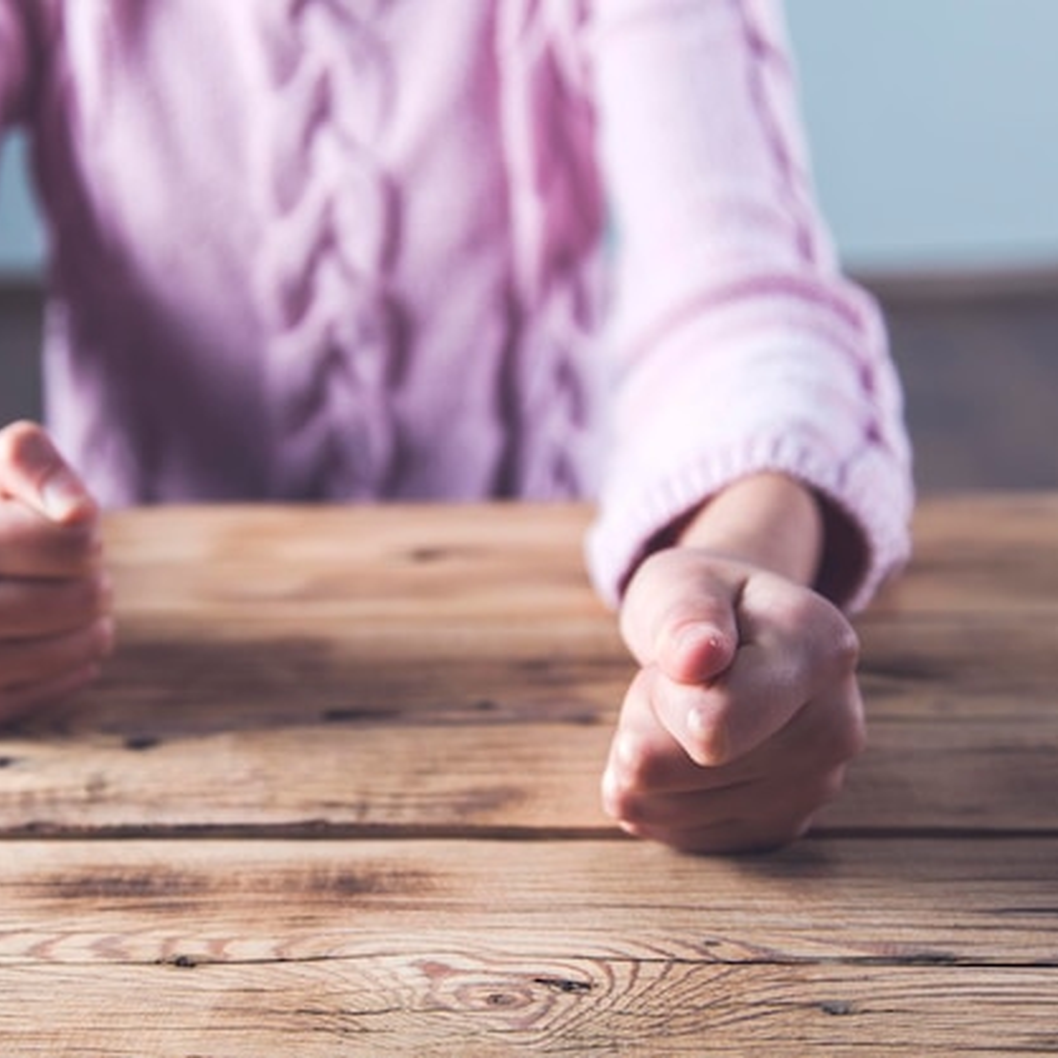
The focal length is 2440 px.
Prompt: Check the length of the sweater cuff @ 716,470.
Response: 10.5 cm

